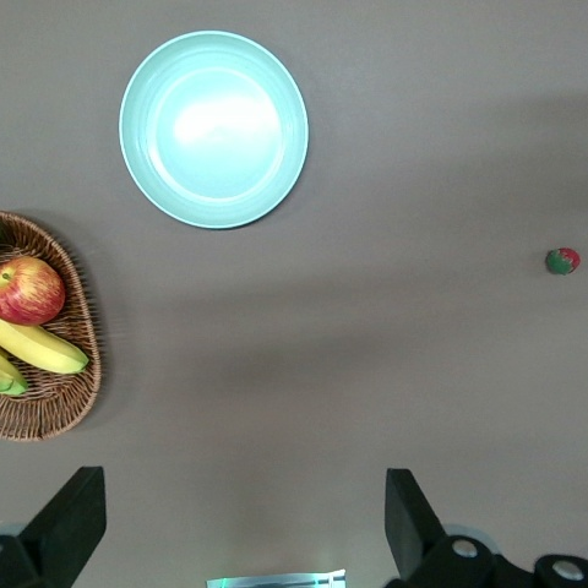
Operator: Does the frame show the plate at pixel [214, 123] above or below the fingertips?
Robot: above
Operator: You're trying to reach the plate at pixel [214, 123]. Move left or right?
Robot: left
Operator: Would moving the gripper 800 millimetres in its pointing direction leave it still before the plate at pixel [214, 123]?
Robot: nope
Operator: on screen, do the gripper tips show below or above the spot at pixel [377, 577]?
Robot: above
